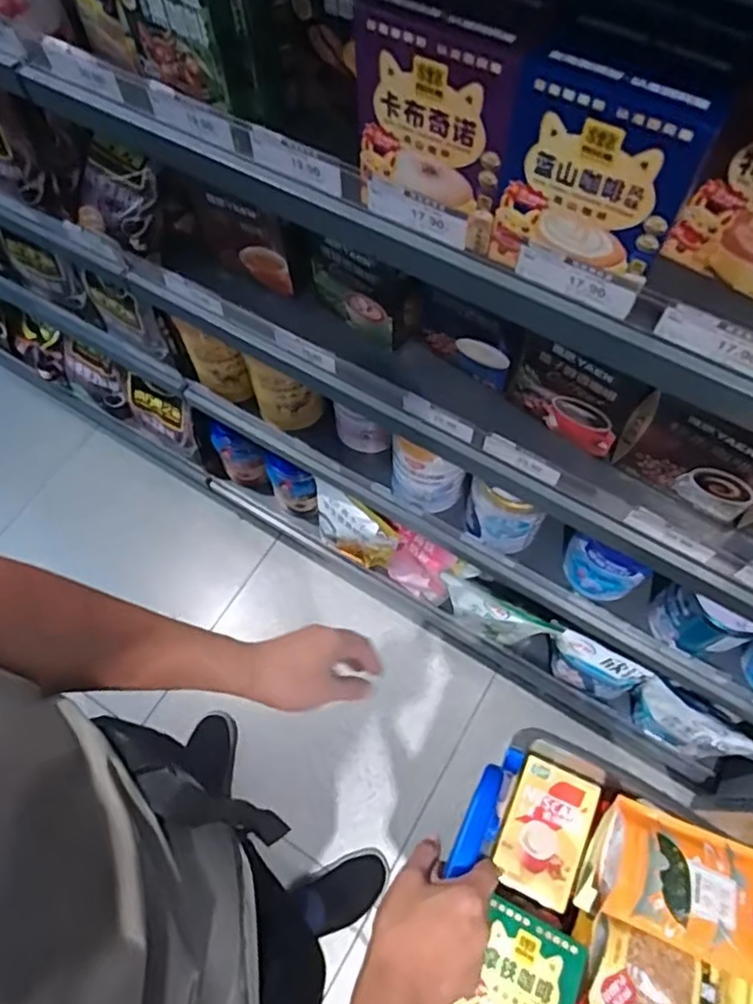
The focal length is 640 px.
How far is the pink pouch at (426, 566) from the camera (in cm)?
125.9
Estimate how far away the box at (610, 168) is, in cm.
46.0
